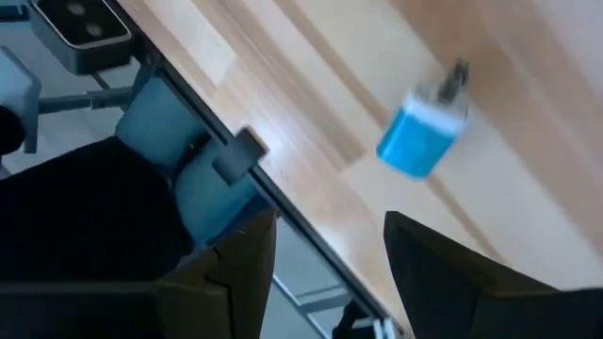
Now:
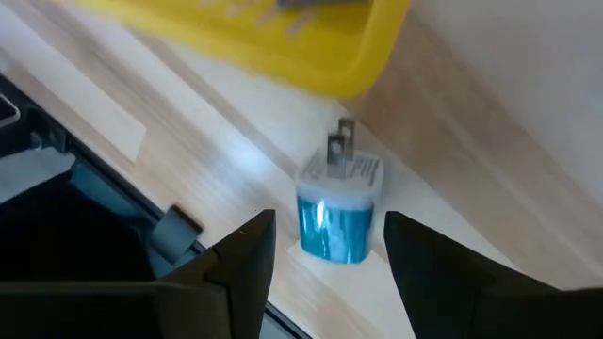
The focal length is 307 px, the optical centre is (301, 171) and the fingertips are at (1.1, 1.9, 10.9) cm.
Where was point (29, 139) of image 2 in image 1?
[128, 60]
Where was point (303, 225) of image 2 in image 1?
[393, 134]
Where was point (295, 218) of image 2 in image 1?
[366, 139]
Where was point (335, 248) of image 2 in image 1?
[409, 159]
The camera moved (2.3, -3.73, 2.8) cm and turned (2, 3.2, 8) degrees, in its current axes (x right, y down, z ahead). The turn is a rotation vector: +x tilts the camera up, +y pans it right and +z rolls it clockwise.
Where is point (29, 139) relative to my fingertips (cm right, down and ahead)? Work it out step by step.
In image 1: (128, 60)
Lens distortion: small
Without the rotation = (128, 60) rotated by (-2, -3.2, -8) degrees = (93, 95)
Disparity in x = 93 - 29 = 64 px
Pixels from centre = 93 - 301 = -208 px
Depth = (focal length * move right - pixels from centre * move ahead) / disparity = (307 * 2.3 - (-208) * 2.8) / 64 = (706.1 - (-582.4)) / 64 = 1288.5 / 64 = 20.1 cm
Right of the camera: about -18.1 cm
Down from the camera: about -2.1 cm
From the fingertips = (right, down, depth) - fingertips = (-18.1, -2.1, 20.1) - (1.1, 1.9, 10.9) = (-19.2, -4.0, 9.2) cm
Between the fingers? no
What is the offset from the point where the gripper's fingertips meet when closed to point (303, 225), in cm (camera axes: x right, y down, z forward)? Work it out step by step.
In image 1: (393, 134)
Lens distortion: small
Without the rotation = (393, 134) rotated by (-2, -3.2, -8) degrees = (369, 134)
Disparity in y = 134 - 225 = -91 px
Pixels from centre = 134 - 171 = -37 px
Depth = (focal length * move down - pixels from centre * move ahead) / disparity = (307 * (-3.73) - (-37) * 2.8) / (-91) = (-1145.11 - (-103.6)) / (-91) = -1041.51 / (-91) = 11.4 cm
Right of the camera = (x - centre x) * depth / focal length = (303 - 301) * 11.4 / 307 = 0.1 cm
Down from the camera = (y - centre y) * depth / focal length = (225 - 171) * 11.4 / 307 = 2.0 cm
From the fingertips = (right, down, depth) - fingertips = (0.1, 2.0, 11.4) - (1.1, 1.9, 10.9) = (-1.0, 0.1, 0.5) cm
Between the fingers? yes
